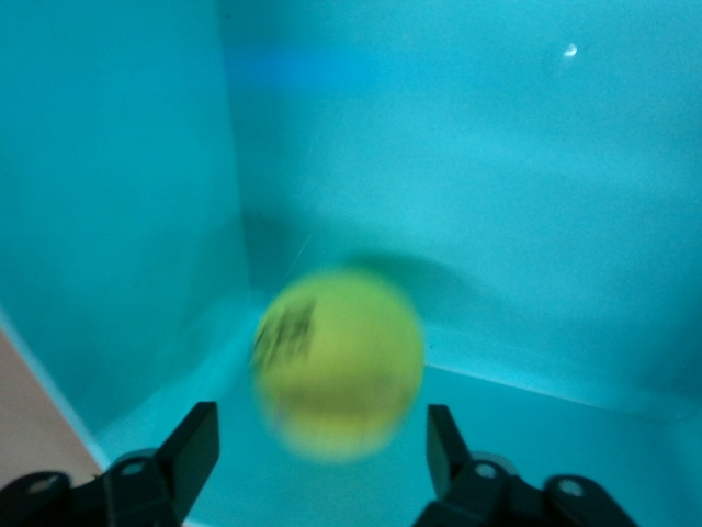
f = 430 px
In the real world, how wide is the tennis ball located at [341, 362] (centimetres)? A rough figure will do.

8 centimetres

